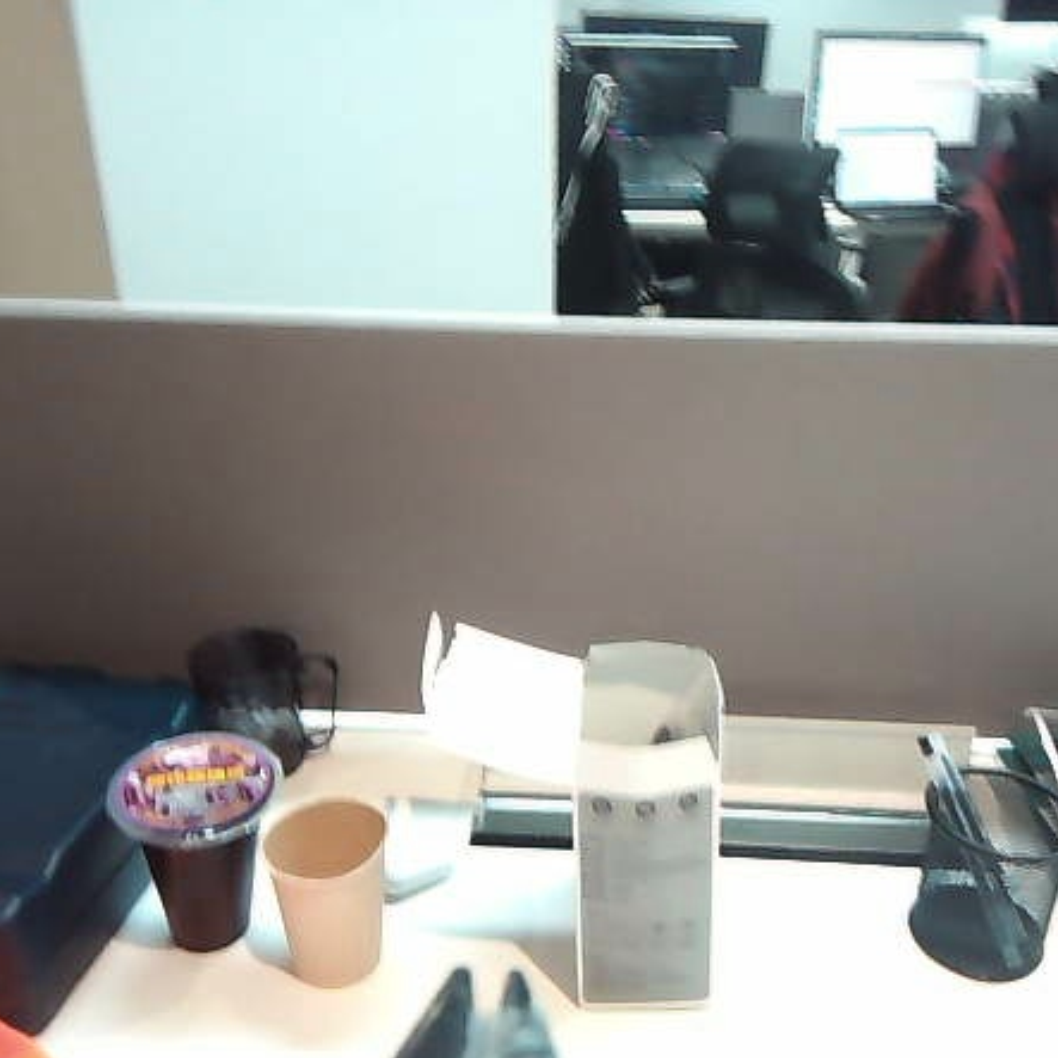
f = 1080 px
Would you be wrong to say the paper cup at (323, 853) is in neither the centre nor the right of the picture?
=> no
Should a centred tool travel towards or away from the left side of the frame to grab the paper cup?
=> towards
